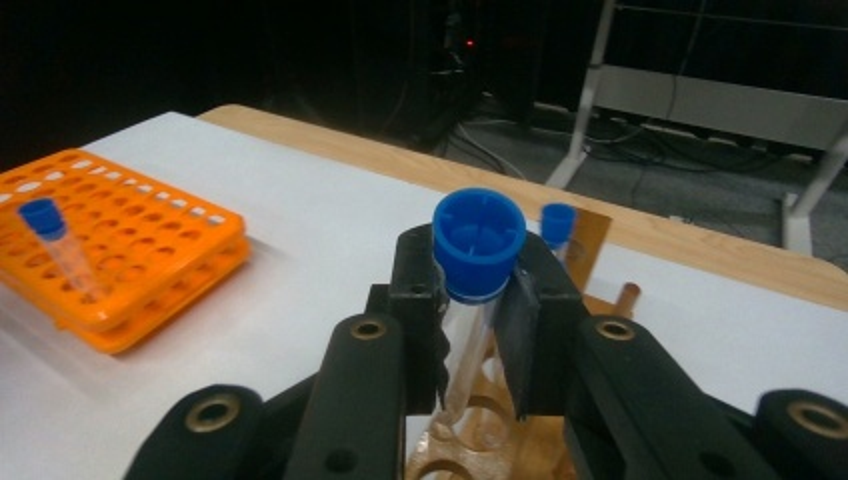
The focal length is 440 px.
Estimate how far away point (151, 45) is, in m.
1.192
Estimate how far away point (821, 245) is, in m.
1.364
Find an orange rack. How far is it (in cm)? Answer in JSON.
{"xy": [163, 243], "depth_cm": 31.2}
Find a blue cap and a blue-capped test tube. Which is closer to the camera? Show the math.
Blue cap: pixel (479, 219), depth ≈ 9.2 cm
Blue-capped test tube: pixel (39, 215), depth ≈ 22.6 cm
Comparison: 9.2 < 22.6
Answer: blue cap
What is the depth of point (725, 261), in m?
0.396
